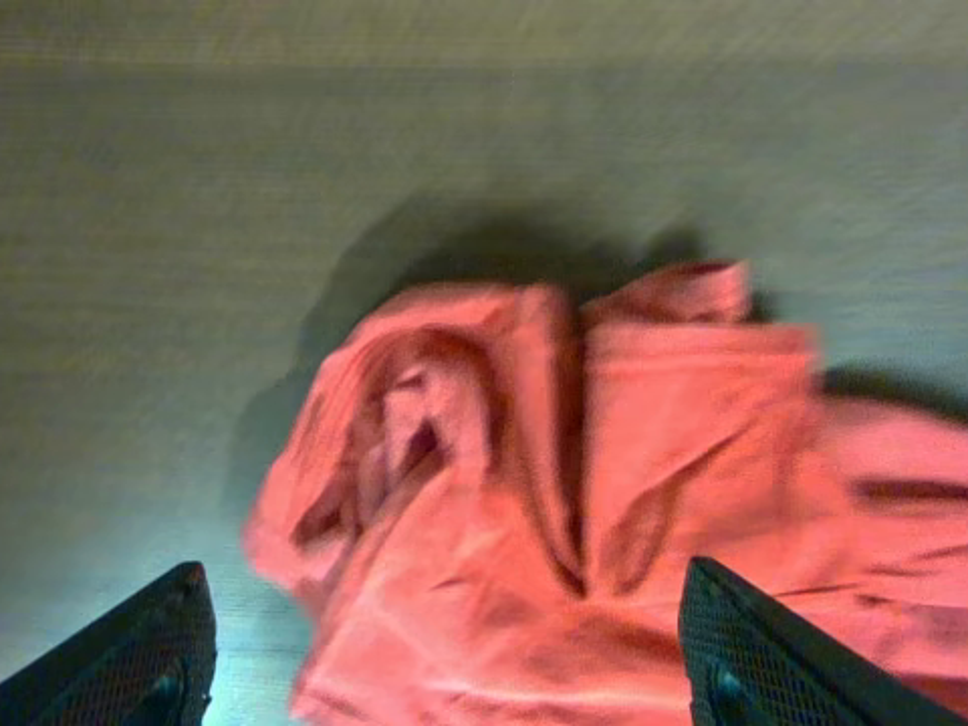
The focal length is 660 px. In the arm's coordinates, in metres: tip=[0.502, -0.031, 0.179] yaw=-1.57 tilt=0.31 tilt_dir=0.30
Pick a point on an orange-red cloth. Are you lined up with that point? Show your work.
Orange-red cloth: pixel (533, 452)
Spot straight below the gripper: (486, 395)
Gap right in the picture ~ 0.017 m
Gap up in the picture ~ -0.020 m
Picture right, in the arm's axes = (cos(yaw), sin(yaw)) = (cos(-1.57), sin(-1.57)) = (0.001, -1.000)
Picture up, in the arm's axes = (-sin(yaw), cos(yaw)) = (1.000, 0.001)
Move = gap right * picture right + gap up * picture up = 0.017 * (0.001, -1.000) + (-0.020) * (1.000, 0.001) = (-0.020, -0.017) m
Goal = tip + move = (0.502, -0.031) + (-0.020, -0.017) = (0.482, -0.048) m
Length of the move = sqrt((-0.020)**2 + (-0.017)**2) = 0.026 m
Lined up (within 0.02 m)? 0.026 >= 0.02, so no
